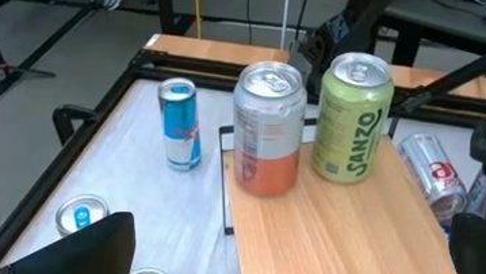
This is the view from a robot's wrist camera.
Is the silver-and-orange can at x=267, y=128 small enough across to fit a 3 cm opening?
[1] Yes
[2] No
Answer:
[2]
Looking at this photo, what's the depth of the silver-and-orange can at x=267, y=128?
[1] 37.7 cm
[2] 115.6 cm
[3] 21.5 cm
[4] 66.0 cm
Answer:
[1]
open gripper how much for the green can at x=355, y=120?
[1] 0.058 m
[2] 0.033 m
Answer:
[1]
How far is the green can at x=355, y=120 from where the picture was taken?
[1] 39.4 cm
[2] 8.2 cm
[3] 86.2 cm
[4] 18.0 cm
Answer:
[1]
